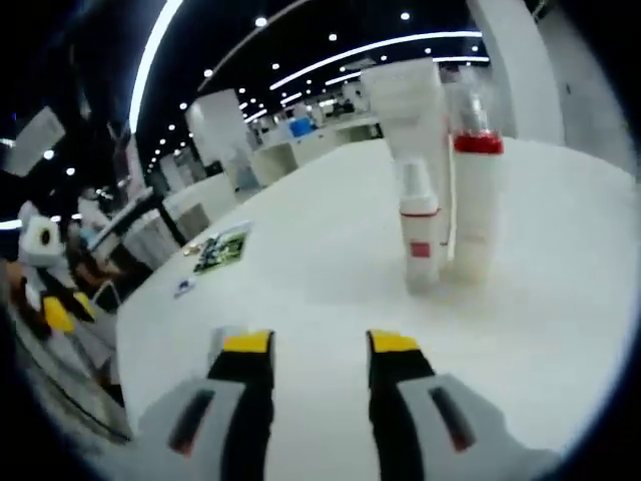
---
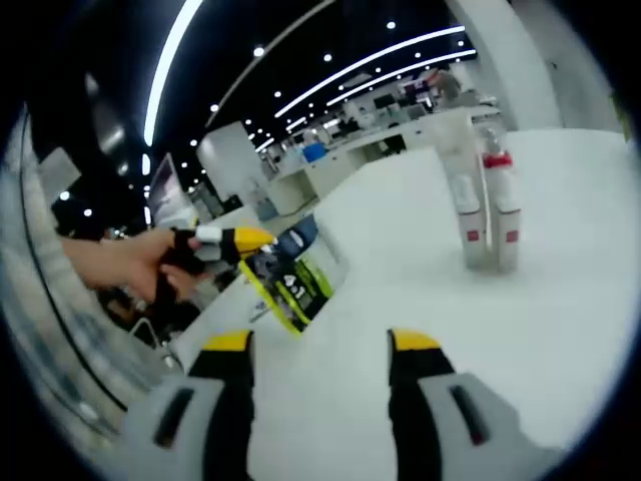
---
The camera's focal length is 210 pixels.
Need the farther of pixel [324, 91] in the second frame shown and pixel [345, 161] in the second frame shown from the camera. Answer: pixel [324, 91] in the second frame shown
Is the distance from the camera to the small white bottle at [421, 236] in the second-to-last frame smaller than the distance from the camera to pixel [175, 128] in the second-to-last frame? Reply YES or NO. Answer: YES
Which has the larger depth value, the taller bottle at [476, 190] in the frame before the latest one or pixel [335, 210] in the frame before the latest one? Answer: pixel [335, 210] in the frame before the latest one
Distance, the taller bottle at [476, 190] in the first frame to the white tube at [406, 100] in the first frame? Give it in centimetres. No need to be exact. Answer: 8
